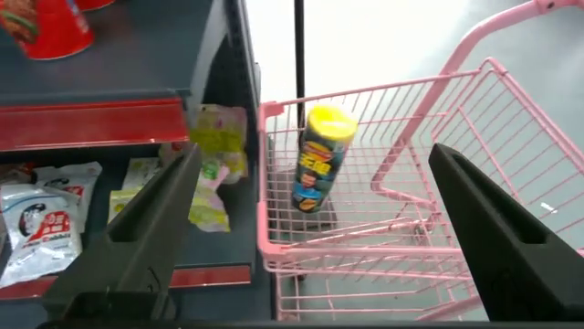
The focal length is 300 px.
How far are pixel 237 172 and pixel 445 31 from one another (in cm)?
210.5

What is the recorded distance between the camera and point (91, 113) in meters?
0.256

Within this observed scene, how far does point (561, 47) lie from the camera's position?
1972mm

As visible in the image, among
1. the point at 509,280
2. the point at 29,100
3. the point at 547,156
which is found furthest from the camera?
the point at 547,156

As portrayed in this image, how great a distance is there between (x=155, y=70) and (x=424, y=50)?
2047 mm

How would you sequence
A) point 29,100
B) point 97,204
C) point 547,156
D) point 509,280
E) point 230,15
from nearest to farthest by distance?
point 509,280 < point 29,100 < point 230,15 < point 97,204 < point 547,156

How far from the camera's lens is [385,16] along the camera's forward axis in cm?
223.3

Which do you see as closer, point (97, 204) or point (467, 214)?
point (467, 214)

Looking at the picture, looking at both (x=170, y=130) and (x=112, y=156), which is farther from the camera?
(x=112, y=156)

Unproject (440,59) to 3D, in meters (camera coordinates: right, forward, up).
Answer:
(0.929, 1.868, 0.648)

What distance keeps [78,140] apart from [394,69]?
1830 mm

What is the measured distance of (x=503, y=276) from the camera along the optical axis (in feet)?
0.274

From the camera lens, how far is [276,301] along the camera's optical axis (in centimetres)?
86.0

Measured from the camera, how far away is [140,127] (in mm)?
271

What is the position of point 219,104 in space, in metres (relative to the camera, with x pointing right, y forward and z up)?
(-0.142, 0.578, 0.113)

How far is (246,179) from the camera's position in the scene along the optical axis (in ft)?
2.132

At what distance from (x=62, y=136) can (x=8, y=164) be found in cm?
56.7

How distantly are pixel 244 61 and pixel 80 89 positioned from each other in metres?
0.315

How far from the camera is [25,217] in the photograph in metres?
0.525

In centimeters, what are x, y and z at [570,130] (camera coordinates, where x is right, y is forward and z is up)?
(140.4, 149.6, 16.4)

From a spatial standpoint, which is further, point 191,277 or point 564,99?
point 564,99

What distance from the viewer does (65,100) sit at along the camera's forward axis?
0.248 metres

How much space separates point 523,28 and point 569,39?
0.289 meters
